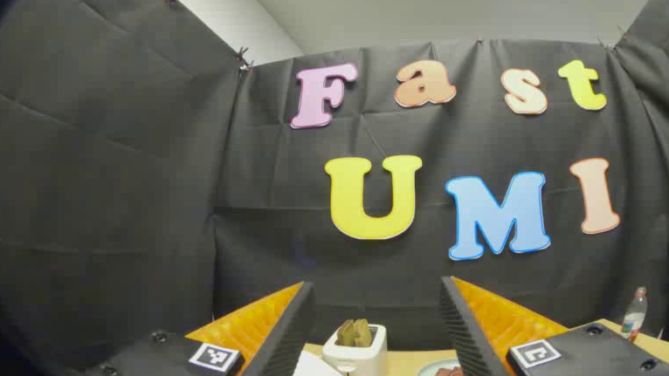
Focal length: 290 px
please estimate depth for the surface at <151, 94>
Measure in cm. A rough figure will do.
88 centimeters.

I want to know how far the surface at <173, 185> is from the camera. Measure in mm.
1004 millimeters.

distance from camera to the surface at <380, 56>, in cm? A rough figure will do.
118 centimeters.

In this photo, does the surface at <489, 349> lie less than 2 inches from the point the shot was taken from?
No.

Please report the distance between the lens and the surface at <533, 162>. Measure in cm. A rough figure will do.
76 centimeters.

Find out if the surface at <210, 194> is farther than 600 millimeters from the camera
Yes.

